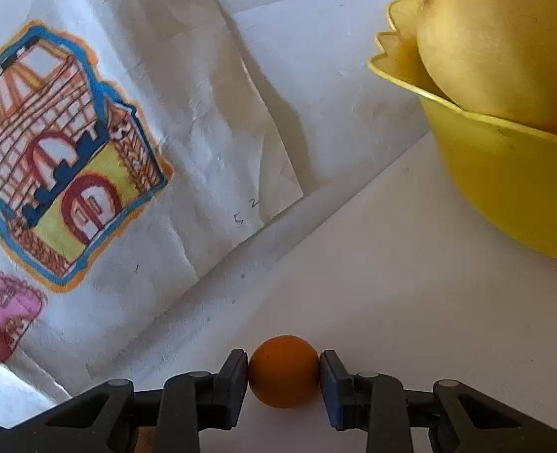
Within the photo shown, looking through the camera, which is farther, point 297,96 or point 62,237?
point 297,96

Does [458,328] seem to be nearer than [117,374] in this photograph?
Yes

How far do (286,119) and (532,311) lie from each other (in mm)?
155

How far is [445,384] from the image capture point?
84 millimetres

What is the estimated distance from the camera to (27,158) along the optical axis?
0.124m

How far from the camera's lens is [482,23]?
0.074 m

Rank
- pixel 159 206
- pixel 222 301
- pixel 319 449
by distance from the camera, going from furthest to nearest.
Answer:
1. pixel 222 301
2. pixel 159 206
3. pixel 319 449

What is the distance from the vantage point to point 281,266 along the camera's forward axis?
0.716ft

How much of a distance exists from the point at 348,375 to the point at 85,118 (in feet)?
0.453

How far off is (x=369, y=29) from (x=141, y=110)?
13.7 centimetres

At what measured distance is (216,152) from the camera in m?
0.173

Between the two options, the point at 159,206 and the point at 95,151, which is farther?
the point at 159,206

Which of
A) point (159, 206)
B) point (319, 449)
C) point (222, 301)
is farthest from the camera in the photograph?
point (222, 301)

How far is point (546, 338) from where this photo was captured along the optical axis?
0.126 meters

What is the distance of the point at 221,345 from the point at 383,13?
21.6 centimetres

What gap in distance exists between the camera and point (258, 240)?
0.212 metres

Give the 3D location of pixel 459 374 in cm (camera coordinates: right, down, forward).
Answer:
(7.7, 6.1, 13.5)

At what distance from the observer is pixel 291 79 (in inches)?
7.26

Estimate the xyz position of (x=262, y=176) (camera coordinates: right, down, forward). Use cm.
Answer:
(-0.8, -2.7, 19.5)

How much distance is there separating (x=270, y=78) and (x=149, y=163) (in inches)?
2.89

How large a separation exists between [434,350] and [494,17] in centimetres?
13.4

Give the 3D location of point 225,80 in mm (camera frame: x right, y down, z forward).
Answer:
(-24, -68, 162)

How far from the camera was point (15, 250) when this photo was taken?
132mm
